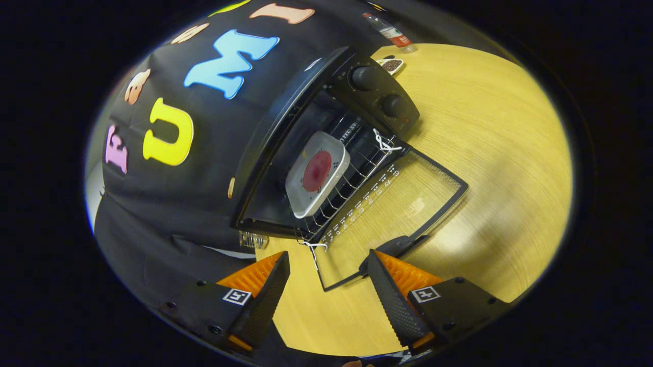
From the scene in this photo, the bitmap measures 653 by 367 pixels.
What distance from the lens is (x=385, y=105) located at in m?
0.18

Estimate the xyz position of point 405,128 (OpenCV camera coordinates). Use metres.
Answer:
(0.113, -0.101, 0.217)

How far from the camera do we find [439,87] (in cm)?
21.5

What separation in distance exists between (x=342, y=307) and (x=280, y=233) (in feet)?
0.59

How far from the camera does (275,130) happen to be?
0.500 ft

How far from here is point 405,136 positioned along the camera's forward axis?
0.808 feet

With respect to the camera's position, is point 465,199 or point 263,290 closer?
point 263,290

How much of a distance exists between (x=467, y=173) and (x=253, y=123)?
65.5 centimetres

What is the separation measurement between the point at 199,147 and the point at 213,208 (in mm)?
352

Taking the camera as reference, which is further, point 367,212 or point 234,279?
point 367,212

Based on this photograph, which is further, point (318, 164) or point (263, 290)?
point (318, 164)

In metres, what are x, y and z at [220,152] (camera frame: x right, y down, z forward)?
(-0.449, -0.156, 0.539)

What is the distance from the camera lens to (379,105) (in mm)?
181

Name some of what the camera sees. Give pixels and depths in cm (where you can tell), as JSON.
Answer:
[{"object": "white tray", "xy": [318, 174], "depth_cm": 27.2}, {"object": "wire rack", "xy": [352, 178]}, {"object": "glass door", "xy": [393, 214]}]

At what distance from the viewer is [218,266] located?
490 mm

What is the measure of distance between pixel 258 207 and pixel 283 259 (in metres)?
0.15

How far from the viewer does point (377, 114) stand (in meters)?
0.19

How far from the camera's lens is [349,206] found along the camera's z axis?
0.28 m
